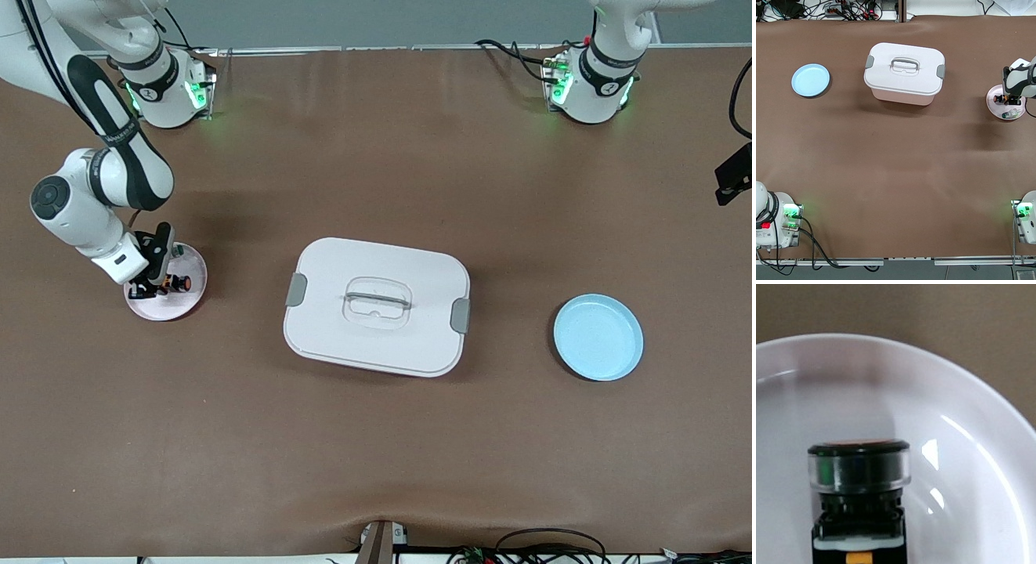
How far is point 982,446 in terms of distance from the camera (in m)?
0.157

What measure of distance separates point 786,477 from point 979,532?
7.8cm

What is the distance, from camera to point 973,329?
0.168 metres

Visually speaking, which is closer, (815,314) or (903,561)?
(903,561)

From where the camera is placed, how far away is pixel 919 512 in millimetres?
159

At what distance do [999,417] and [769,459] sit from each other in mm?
88

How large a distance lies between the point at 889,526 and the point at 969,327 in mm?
88

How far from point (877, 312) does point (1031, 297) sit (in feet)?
0.209

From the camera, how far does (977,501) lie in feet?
0.520

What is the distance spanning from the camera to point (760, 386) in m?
0.153

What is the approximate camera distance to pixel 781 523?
0.157 meters

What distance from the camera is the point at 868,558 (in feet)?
0.405

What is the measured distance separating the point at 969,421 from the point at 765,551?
0.306ft

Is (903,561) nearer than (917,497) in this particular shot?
Yes

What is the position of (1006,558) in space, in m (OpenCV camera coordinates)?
(0.044, 0.053, 0.159)

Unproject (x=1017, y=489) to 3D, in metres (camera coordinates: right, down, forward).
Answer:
(0.047, 0.025, 0.157)

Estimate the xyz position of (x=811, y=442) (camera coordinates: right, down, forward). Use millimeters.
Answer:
(-32, 7, 157)

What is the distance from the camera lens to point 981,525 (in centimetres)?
15.9

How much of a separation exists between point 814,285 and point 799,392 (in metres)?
0.044

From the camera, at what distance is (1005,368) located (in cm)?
16.8
